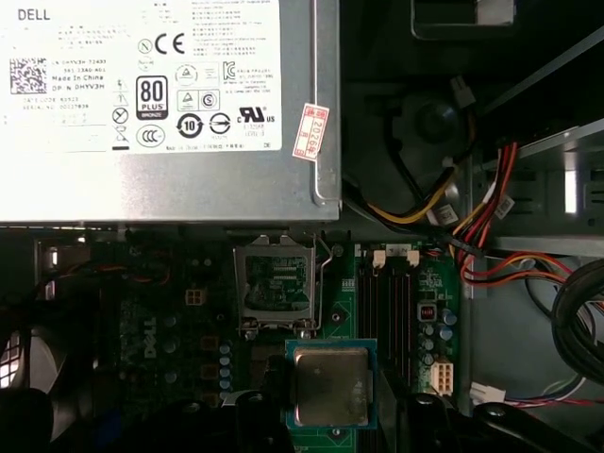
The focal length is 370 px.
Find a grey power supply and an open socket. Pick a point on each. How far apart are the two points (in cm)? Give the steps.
Grey power supply: pixel (161, 113), depth ≈ 10.2 cm
Open socket: pixel (275, 284), depth ≈ 24.4 cm
Difference in the image plane ≈ 7.0 cm
Depth difference = 24.4 - 10.2 = 14.2 cm
Distance = sqrt(difference in the image plane^2 + depth difference^2) = sqrt(7.0^2 + 14.2^2) = 15.8 cm
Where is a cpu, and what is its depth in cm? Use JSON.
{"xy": [330, 385], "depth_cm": 15.4}
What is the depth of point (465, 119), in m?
0.247
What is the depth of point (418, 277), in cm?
24.4
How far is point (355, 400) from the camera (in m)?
0.154
